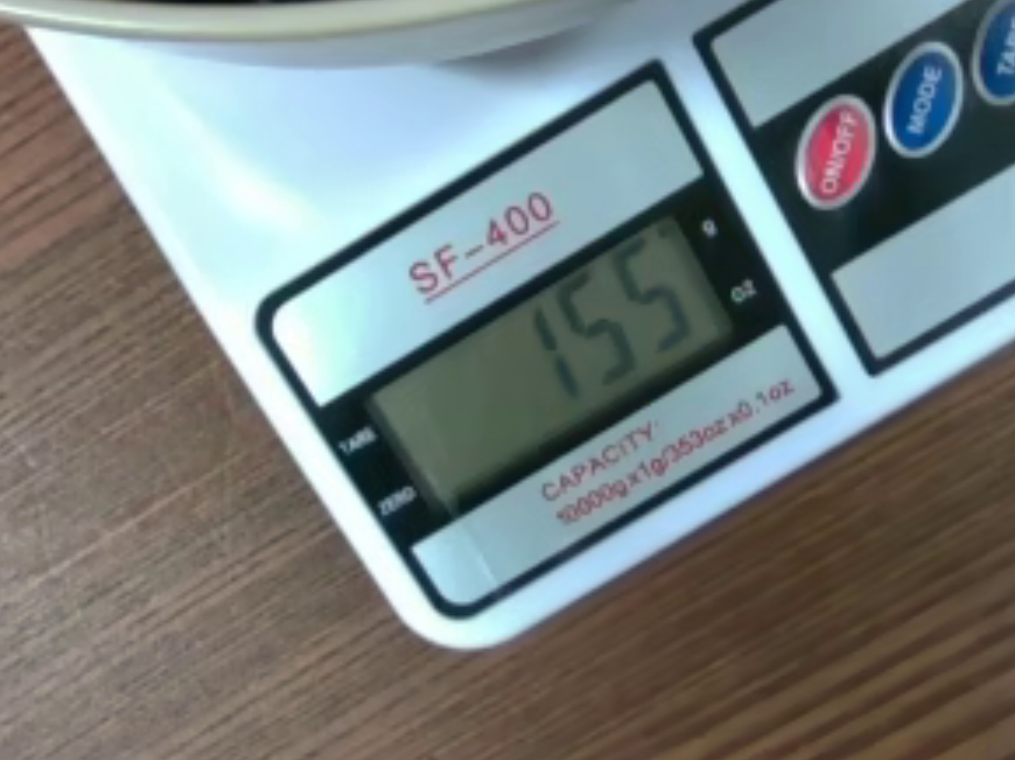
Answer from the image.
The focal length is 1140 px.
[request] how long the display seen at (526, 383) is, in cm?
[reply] about 5.1 cm
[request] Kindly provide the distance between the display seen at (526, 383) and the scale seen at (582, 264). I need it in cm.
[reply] about 1.9 cm
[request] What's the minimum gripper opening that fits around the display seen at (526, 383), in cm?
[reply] about 2.0 cm
